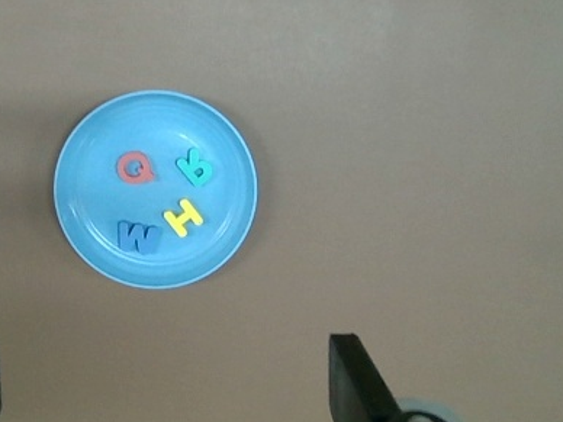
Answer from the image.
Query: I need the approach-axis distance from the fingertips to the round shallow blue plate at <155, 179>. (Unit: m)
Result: 0.399m along the approach axis.
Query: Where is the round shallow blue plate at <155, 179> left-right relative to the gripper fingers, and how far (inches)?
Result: 1.2in left to line up with the round shallow blue plate at <155, 179>.
